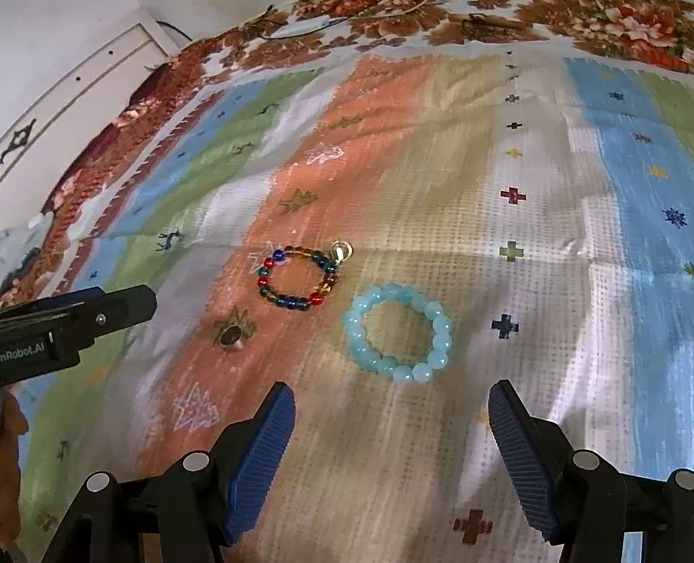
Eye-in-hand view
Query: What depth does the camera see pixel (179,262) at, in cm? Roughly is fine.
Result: About 33 centimetres.
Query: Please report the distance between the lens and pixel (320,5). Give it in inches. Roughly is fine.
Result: It's 29 inches away.
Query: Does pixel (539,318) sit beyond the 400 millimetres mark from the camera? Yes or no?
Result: no
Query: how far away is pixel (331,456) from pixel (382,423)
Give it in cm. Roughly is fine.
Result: ~3 centimetres
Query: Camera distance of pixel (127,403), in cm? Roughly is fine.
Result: Somewhere near 25 centimetres.
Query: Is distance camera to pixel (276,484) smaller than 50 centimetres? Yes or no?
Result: yes
